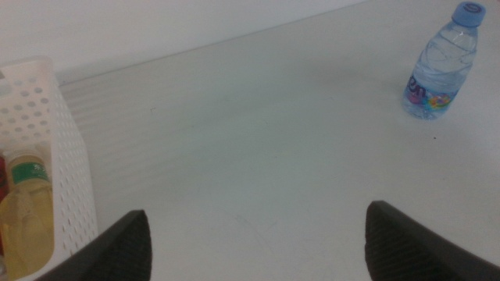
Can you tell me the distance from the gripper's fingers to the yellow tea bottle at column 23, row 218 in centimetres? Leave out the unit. 33
